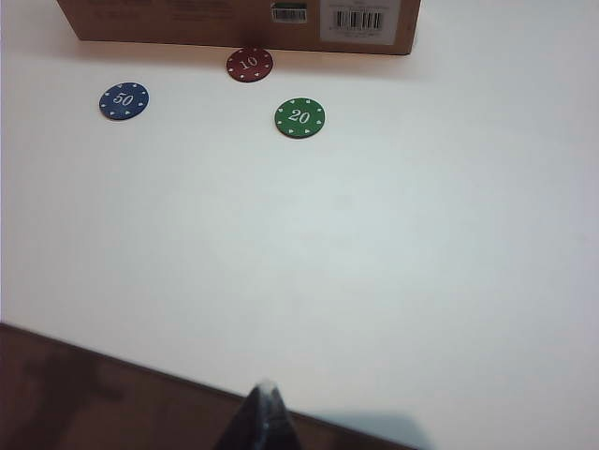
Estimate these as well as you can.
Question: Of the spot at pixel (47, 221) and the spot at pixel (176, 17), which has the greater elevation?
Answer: the spot at pixel (176, 17)

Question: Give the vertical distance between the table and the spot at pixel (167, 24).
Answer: 2.0 cm

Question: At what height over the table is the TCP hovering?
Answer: 14.5 cm

